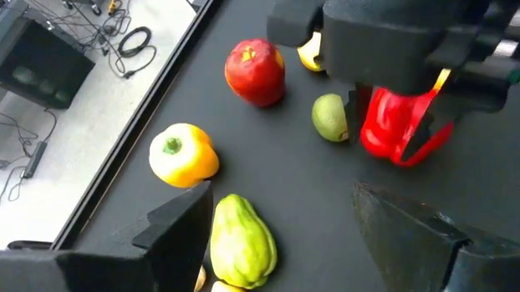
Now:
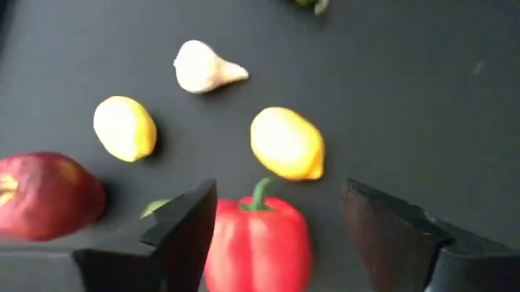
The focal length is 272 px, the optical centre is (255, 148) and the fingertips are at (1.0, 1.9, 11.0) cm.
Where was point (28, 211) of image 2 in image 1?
[258, 66]
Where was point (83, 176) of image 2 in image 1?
[283, 66]
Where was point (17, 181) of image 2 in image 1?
[255, 51]
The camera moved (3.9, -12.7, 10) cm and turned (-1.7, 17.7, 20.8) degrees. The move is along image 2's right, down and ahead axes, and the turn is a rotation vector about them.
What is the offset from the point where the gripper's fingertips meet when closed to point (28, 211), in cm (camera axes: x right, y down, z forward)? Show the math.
Match in image 1: (258, 66)
Lens distortion: small
Corrected for the turn = (258, 66) rotated by (1.7, -17.7, -20.8) degrees = (139, 72)
Shift in y = 72 - 211 = -139 px
Pixels from centre = 72 - 148 = -76 px
Depth = (focal length * move down - pixels from centre * move ahead) / shift = (272 * (-12.7) - (-76) * 10) / (-139) = (-3454.4 - (-760)) / (-139) = -2694.4 / (-139) = 19.4 cm
Right of the camera: about -16.5 cm
Down from the camera: about 4.5 cm
From the fingertips = (right, down, depth) - fingertips = (-16.5, 4.5, 19.4) - (1.0, 1.9, 11.0) = (-17.5, 2.6, 8.4) cm
Would the fingertips close on that exact spot? no
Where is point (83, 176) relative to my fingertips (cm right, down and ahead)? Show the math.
Match in image 1: (283, 66)
Lens distortion: small
Corrected for the turn = (283, 66) rotated by (1.7, -17.7, -20.8) degrees = (165, 65)
Shift in y = 65 - 176 = -111 px
Pixels from centre = 65 - 148 = -83 px
Depth = (focal length * move down - pixels from centre * move ahead) / shift = (272 * (-12.7) - (-83) * 10) / (-111) = (-3454.4 - (-830)) / (-111) = -2624.4 / (-111) = 23.6 cm
Right of the camera: about -15.1 cm
Down from the camera: about 2.4 cm
From the fingertips = (right, down, depth) - fingertips = (-15.1, 2.4, 23.6) - (1.0, 1.9, 11.0) = (-16.1, 0.5, 12.6) cm
Would the fingertips close on that exact spot? no
